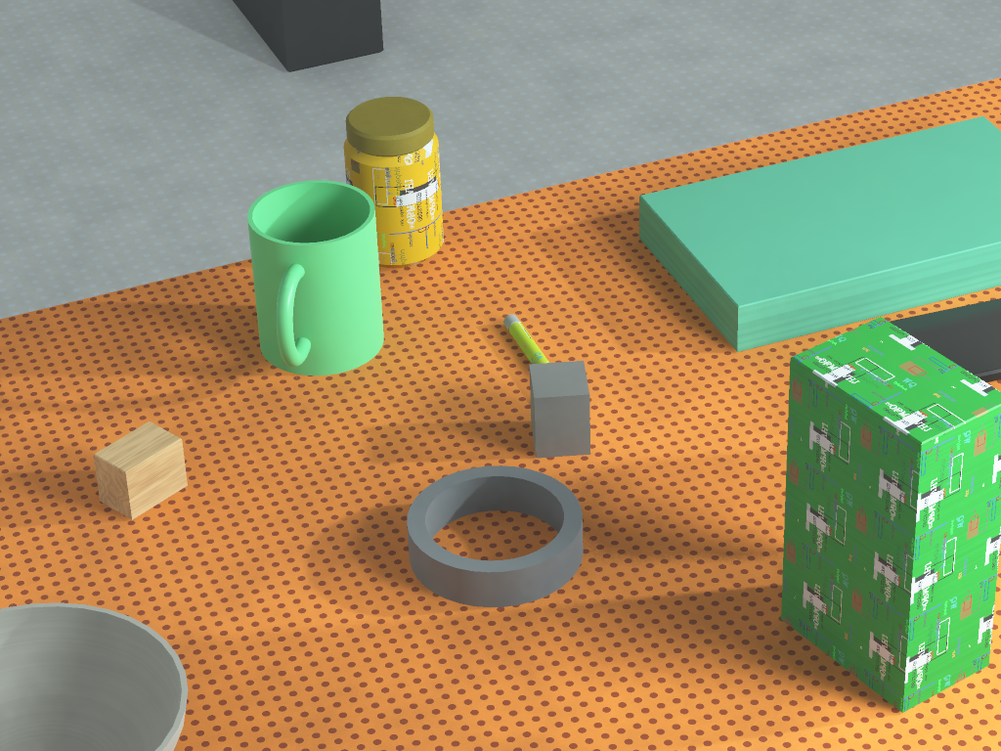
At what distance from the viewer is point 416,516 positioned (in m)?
1.446

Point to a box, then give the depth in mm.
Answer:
[892, 511], 1282 mm

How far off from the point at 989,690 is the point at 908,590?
0.306 feet

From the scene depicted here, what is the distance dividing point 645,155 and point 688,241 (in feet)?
4.865

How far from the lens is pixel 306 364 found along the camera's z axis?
5.257 ft

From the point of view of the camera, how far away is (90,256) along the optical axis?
2.981m

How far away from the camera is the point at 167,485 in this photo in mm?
1503

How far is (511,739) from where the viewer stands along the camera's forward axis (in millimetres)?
1330

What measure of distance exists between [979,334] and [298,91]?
5.911 feet

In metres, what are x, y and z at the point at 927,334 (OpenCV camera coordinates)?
(0.259, -0.025, 1.607)

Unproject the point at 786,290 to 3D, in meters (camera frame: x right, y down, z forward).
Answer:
(0.174, -0.051, 1.606)

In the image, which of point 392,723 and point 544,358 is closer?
point 392,723

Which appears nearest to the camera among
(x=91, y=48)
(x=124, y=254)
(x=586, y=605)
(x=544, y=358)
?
(x=586, y=605)

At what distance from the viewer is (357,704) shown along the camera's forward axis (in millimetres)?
1356

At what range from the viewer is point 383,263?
169.8 cm

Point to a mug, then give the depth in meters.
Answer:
(316, 281), 1.568 meters

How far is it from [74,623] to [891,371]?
0.431 meters

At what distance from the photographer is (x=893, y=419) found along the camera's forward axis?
1.259 m
